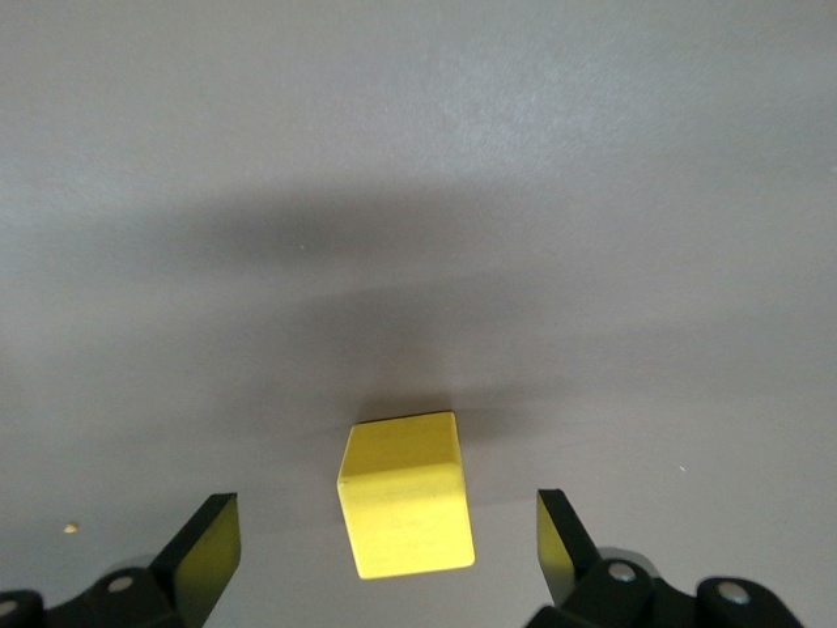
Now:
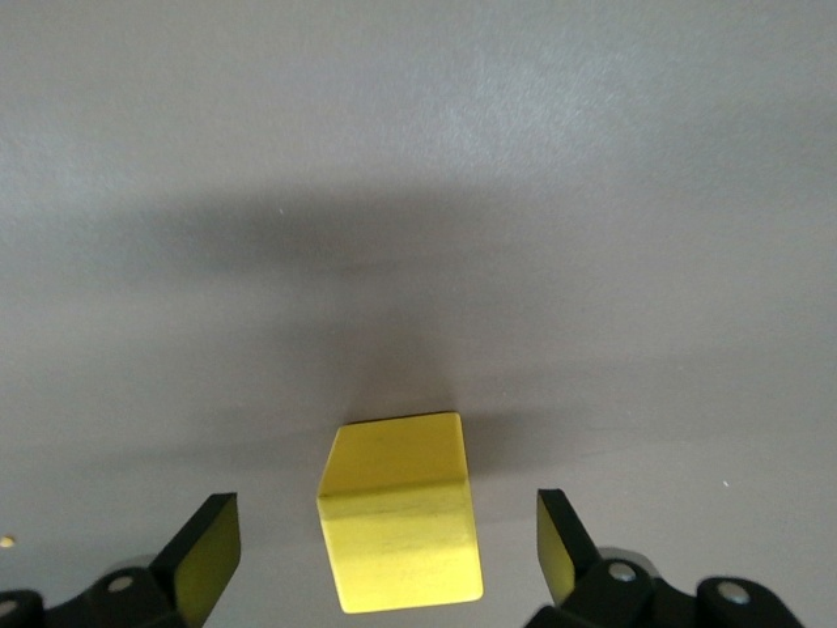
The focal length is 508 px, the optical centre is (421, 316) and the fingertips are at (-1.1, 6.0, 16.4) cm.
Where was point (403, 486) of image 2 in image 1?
[408, 473]
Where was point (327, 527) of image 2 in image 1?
[346, 507]
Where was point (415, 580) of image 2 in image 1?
[418, 550]
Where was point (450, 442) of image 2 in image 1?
[447, 438]
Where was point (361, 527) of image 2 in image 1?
[374, 507]
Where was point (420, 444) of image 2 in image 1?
[421, 438]
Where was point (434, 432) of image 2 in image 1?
[433, 429]
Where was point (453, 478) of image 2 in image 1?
[449, 467]
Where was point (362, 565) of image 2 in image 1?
[375, 538]
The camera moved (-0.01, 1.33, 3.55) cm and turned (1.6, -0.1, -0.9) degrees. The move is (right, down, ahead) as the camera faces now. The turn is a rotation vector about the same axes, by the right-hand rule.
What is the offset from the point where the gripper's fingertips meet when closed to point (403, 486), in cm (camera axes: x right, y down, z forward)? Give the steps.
Match in image 1: (408, 473)
Lens distortion: small
Corrected for the turn = (408, 473) rotated by (-1.6, 0.1, 0.9) degrees = (406, 488)
Parallax in x = 406 − 403 = 3 px, too small to triangulate
Depth by eye ≈ 16.3 cm
Right of the camera = (x − centre x) × depth / focal length = (403 − 421) × 16.3 / 508 = -0.6 cm
Down from the camera = (y − centre y) × depth / focal length = (486 − 316) × 16.3 / 508 = 5.5 cm
Offset = (right, down, depth) − fingertips = (-0.6, 5.5, 16.3) − (-1.1, 6.0, 16.4) = (0.5, -0.5, -0.1) cm
Between the fingers? yes
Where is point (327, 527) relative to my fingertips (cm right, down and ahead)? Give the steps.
Match in image 1: (346, 507)
Lens distortion: small
Corrected for the turn = (346, 507) rotated by (-1.6, 0.1, 0.9) degrees = (343, 522)
Parallax in x = 343 − 327 = 16 px
Pixels from centre = 343 − 421 = -78 px
Depth = (focal length × move right − pixels from centre × move ahead) / parallax = (508 × (-0.01) − (-78) × 3.55) / 16 = (-5.08 − (-276.9)) / 16 = 271.82 / 16 = 17.0 cm
Right of the camera = (x − centre x) × depth / focal length = (327 − 421) × 17.0 / 508 = -3.1 cm
Down from the camera = (y − centre y) × depth / focal length = (527 − 316) × 17.0 / 508 = 7.1 cm
Offset = (right, down, depth) − fingertips = (-3.1, 7.1, 17.0) − (-1.1, 6.0, 16.4) = (-2.0, 1.1, 0.6) cm
Between the fingers? maybe
